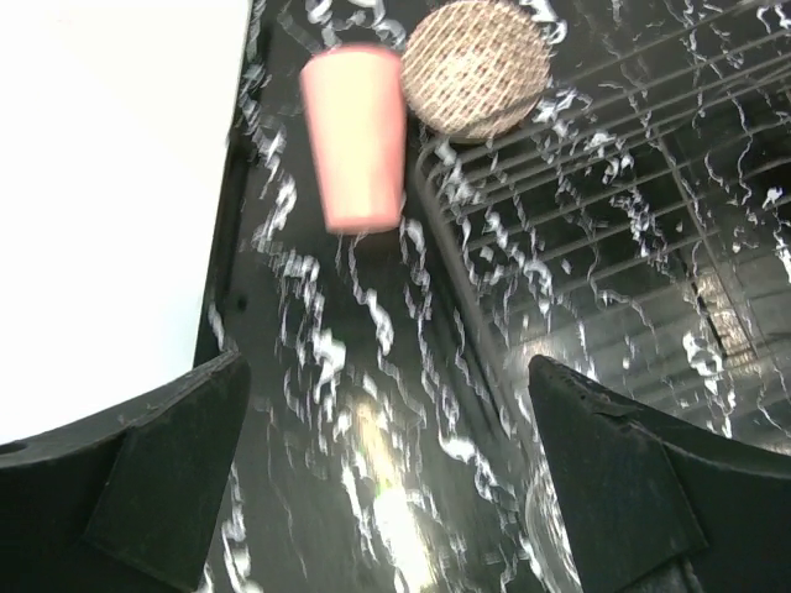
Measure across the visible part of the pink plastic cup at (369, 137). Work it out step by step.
Physical size: about 7.6 cm
Opposite edges: (311, 144), (404, 133)
Apparent size = sqrt((404 - 311)^2 + (144 - 133)^2) = 94 px
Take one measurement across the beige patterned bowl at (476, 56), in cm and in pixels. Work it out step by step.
Physical size: about 11.3 cm
Opposite edges: (403, 70), (548, 70)
Apparent size = 548 - 403 = 145 px
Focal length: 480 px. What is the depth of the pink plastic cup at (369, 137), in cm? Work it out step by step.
Depth = focal length * physical size / apparent size = 480 * 7.6 / 94 = 38.8 cm
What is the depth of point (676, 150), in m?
0.419
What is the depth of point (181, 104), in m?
0.394
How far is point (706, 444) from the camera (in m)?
0.081
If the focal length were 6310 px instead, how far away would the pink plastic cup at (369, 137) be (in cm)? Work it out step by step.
Depth = focal length * physical size / apparent size = 6310 * 7.6 / 94 = 510.2 cm
